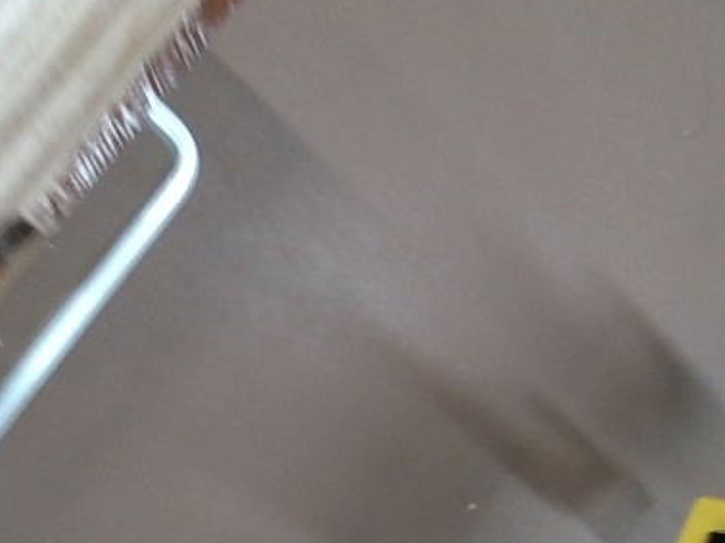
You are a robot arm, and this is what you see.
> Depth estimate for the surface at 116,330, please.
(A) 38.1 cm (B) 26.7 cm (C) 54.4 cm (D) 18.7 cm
(A) 38.1 cm
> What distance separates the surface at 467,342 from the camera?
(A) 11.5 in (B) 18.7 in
(B) 18.7 in
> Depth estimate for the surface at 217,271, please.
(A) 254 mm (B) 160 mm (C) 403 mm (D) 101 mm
(C) 403 mm
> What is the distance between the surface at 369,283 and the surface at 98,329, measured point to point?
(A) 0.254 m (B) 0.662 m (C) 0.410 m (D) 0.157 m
(D) 0.157 m
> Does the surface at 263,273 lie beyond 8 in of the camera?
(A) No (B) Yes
(B) Yes
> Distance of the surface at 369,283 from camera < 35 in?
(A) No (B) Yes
(B) Yes
